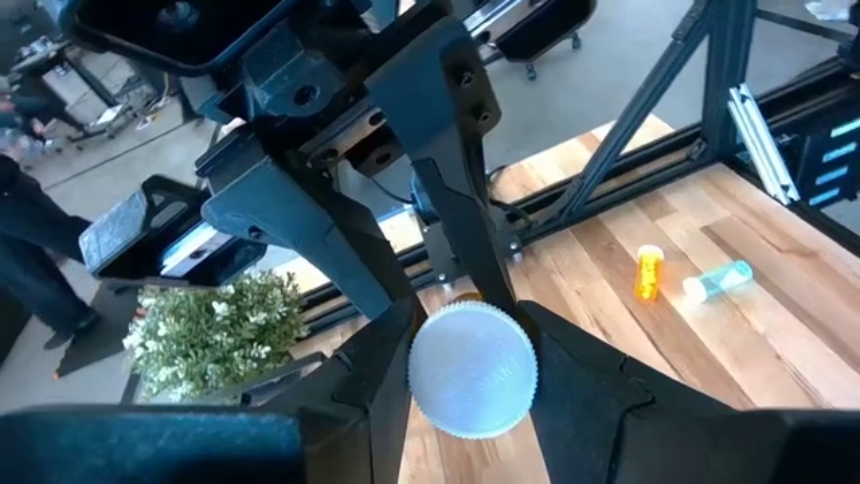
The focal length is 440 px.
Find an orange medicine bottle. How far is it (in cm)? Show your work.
Pixel: (649, 254)
Endpoints: (647, 300), (651, 245)
Span in pixels = sqrt((651 - 647)^2 + (300 - 245)^2) = 55 px
Actual span ≈ 6.5 cm
Distance = focal length * actual span / span in pixels = 440 * 6.5 / 55 = 52.0 cm
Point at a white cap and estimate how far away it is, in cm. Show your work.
Pixel: (473, 362)
Endpoints: (473, 301), (473, 437)
Span in pixels = 437 - 301 = 136 px
Actual span ≈ 2.8 cm
Distance = focal length * actual span / span in pixels = 440 * 2.8 / 136 = 9.1 cm
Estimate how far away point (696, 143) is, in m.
0.583
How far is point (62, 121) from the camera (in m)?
4.615
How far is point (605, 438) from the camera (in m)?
0.065
